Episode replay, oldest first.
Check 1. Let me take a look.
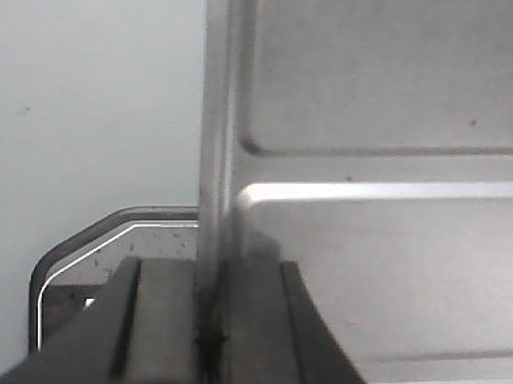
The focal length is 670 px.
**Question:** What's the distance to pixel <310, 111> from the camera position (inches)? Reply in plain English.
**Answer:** It's about 4.7in away.

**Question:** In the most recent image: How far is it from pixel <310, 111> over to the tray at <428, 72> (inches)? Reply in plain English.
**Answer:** Roughly 0.9in.

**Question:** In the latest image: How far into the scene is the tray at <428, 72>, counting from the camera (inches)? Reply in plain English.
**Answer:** The depth is 4.9in.

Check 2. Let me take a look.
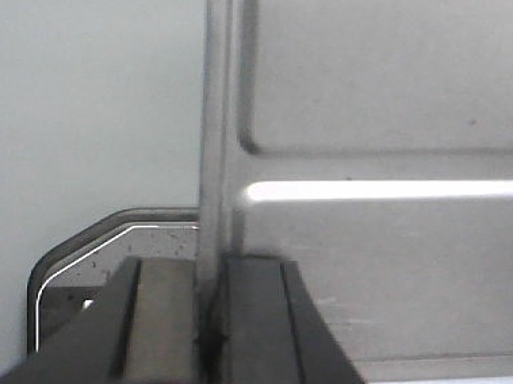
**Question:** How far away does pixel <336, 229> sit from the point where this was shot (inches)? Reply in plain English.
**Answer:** 5.0in, roughly.

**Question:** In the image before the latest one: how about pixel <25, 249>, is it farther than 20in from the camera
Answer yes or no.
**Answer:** yes

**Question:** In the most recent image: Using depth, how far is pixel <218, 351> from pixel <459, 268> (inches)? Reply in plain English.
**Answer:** It's about 2.4in.

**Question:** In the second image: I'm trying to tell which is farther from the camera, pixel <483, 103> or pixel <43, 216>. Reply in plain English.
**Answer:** I think pixel <43, 216>.

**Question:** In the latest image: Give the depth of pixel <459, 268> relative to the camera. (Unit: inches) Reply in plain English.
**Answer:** 5.4in or so.

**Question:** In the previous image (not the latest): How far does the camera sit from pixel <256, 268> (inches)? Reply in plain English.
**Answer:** The camera is 4.6in from pixel <256, 268>.

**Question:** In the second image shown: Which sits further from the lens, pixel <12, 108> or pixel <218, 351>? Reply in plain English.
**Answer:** The more distant is pixel <12, 108>.

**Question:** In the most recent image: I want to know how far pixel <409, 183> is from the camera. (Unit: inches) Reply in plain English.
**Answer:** It's 5.1in away.

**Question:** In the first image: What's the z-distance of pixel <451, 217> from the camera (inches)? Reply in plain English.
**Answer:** Estimated at 5.2in.

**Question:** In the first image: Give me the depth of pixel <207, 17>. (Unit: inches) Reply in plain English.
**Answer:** Roughly 4.5in.

